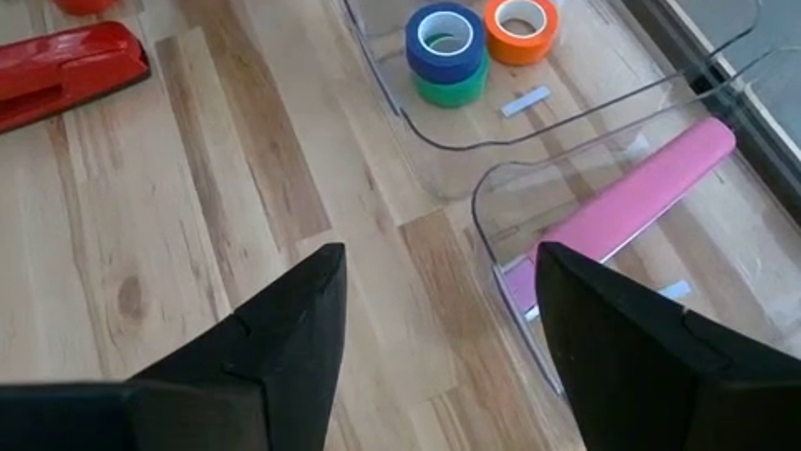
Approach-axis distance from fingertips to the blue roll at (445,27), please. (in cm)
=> 34.7
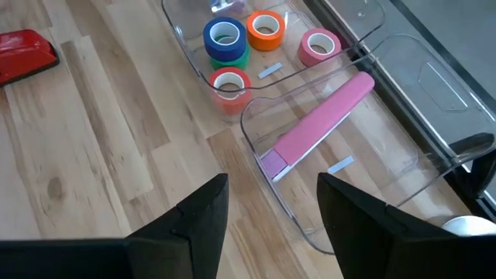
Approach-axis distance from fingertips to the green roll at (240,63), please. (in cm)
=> 30.0
